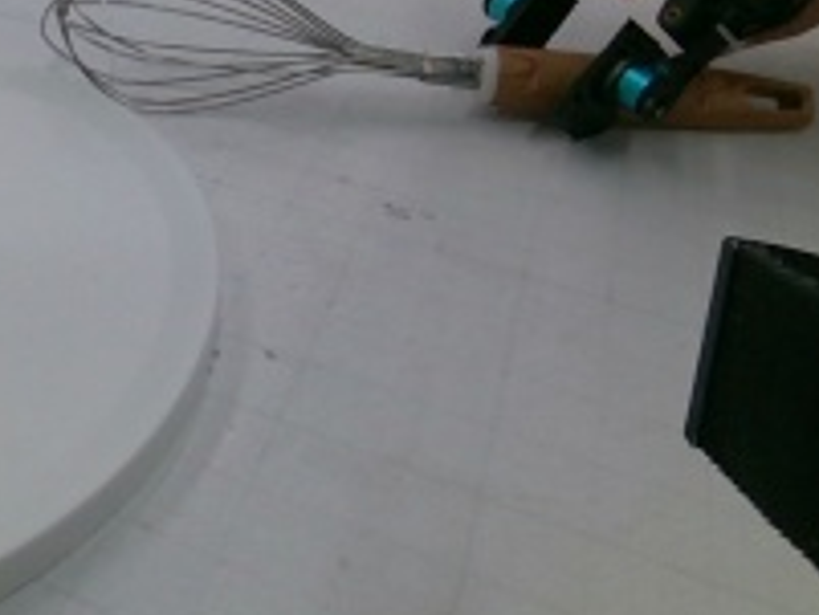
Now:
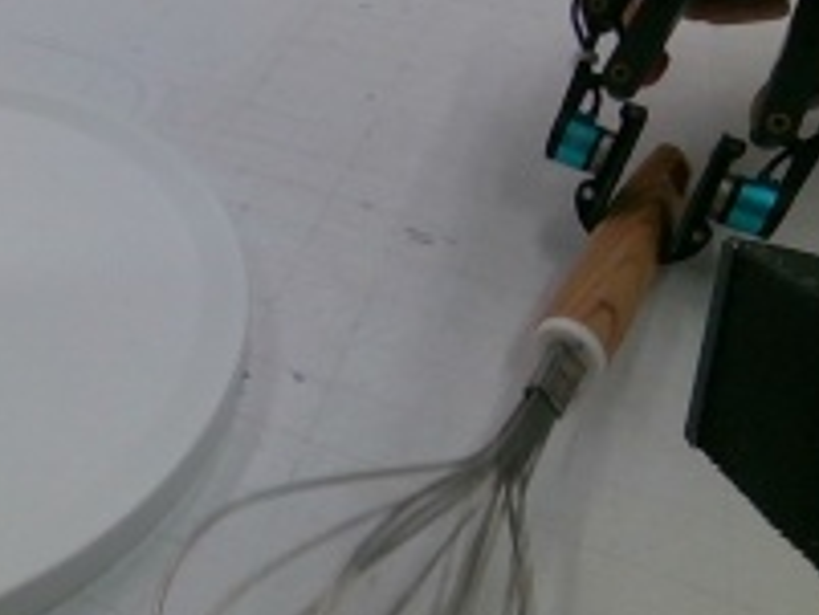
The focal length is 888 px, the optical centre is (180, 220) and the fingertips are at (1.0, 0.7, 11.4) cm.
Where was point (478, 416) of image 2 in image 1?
[455, 395]
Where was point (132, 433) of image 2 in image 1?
[96, 414]
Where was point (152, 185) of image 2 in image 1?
[122, 158]
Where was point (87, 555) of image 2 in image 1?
[47, 540]
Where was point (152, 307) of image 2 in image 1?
[120, 283]
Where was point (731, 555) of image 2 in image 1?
[713, 535]
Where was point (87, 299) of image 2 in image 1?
[53, 275]
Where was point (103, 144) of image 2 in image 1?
[72, 116]
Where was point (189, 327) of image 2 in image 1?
[157, 304]
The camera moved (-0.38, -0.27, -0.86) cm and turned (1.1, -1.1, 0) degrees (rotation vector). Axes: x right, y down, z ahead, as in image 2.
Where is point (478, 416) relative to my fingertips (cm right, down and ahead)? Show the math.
Match in image 1: (455, 395)
Lens distortion: small
Corrected for the turn = (455, 395) rotated by (-1.1, 1.1, 0) degrees = (475, 414)
Shift in x = 475 - 478 = -3 px, too small to triangulate
Estimated depth ≈ 22.5 cm
Right of the camera = (x - centre x) · depth / focal length = (478 - 180) · 22.5 / 888 = 7.6 cm
Down from the camera = (y - centre y) · depth / focal length = (416 - 220) · 22.5 / 888 = 5.0 cm
Offset = (right, down, depth) - fingertips = (7.6, 5.0, 22.5) - (1.0, 0.7, 11.4) = (6.6, 4.3, 11.1) cm
Between the fingers? no
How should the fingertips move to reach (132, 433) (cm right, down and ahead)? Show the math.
Match in image 1: (96, 414)
Lens distortion: small
Corrected for the turn = (96, 414) rotated by (-1.1, 1.1, 0) degrees = (113, 432)
Shift in x = 113 - 132 = -19 px
Pixels from centre = 113 - 180 = -67 px
Depth = (focal length · move right - pixels from centre · move ahead) / shift = (888 · (-0.38) - (-67) · (-0.86)) / (-19) = (-337.44 - 57.62) / (-19) = -395.06 / (-19) = 20.8 cm
Right of the camera = (x - centre x) · depth / focal length = (132 - 180) · 20.8 / 888 = -1.1 cm
Down from the camera = (y - centre y) · depth / focal length = (433 - 220) · 20.8 / 888 = 5.0 cm
Offset = (right, down, depth) - fingertips = (-1.1, 5.0, 20.8) - (1.0, 0.7, 11.4) = (-2.1, 4.3, 9.4) cm
Between the fingers? no
